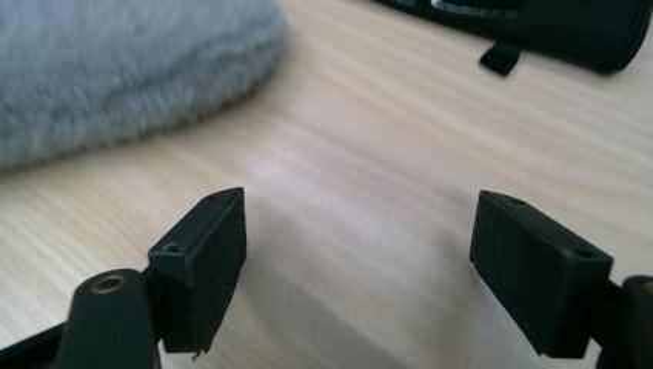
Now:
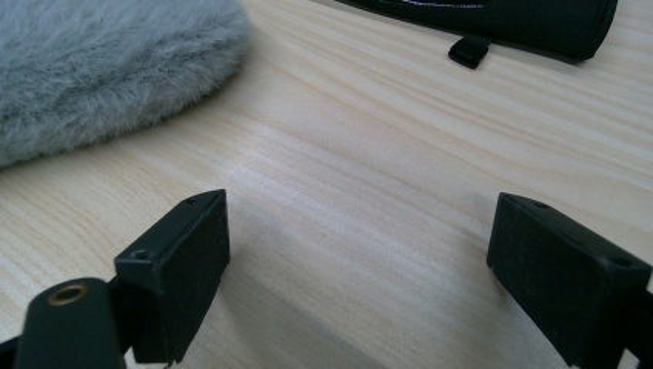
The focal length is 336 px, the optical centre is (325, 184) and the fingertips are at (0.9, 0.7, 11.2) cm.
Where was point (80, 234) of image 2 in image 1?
[122, 228]
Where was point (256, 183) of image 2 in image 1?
[285, 181]
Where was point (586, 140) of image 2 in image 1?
[612, 153]
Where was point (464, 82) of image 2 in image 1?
[493, 89]
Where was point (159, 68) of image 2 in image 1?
[204, 68]
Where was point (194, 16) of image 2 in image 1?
[237, 17]
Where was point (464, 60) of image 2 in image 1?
[495, 67]
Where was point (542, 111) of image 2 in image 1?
[571, 122]
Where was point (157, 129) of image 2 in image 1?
[195, 127]
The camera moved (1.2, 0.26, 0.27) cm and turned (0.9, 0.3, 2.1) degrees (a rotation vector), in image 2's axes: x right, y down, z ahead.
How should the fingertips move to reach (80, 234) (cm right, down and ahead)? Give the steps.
In image 1: (122, 228)
Lens distortion: small
With the camera's turn undone = (122, 228) rotated by (-0.9, -0.3, -2.1) degrees = (121, 241)
Parallax in x = 121 - 80 = 41 px
Pixels from centre = 121 - 325 = -204 px
Depth = (focal length · move right - pixels from centre · move ahead) / parallax = (336 · 1.2 - (-204) · 0.27) / 41 = (403.2 - (-55.08)) / 41 = 458.28 / 41 = 11.2 cm
Right of the camera = (x - centre x) · depth / focal length = (80 - 325) · 11.2 / 336 = -8.2 cm
Down from the camera = (y - centre y) · depth / focal length = (234 - 184) · 11.2 / 336 = 1.7 cm
From the fingertips = (right, down, depth) - fingertips = (-8.2, 1.7, 11.2) - (0.9, 0.7, 11.2) = (-9.1, 1.0, 0.0) cm
Between the fingers? no
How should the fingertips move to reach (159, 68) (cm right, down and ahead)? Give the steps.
In image 1: (204, 68)
Lens distortion: small
With the camera's turn undone = (204, 68) rotated by (-0.9, -0.3, -2.1) degrees = (199, 78)
Parallax in x = 199 - 159 = 40 px
Pixels from centre = 199 - 325 = -126 px
Depth = (focal length · move right - pixels from centre · move ahead) / parallax = (336 · 1.2 - (-126) · 0.27) / 40 = (403.2 - (-34.02)) / 40 = 437.22 / 40 = 10.9 cm
Right of the camera = (x - centre x) · depth / focal length = (159 - 325) · 10.9 / 336 = -5.4 cm
Down from the camera = (y - centre y) · depth / focal length = (68 - 184) · 10.9 / 336 = -3.8 cm
From the fingertips = (right, down, depth) - fingertips = (-5.4, -3.8, 10.9) - (0.9, 0.7, 11.2) = (-6.3, -4.5, -0.3) cm
Between the fingers? no
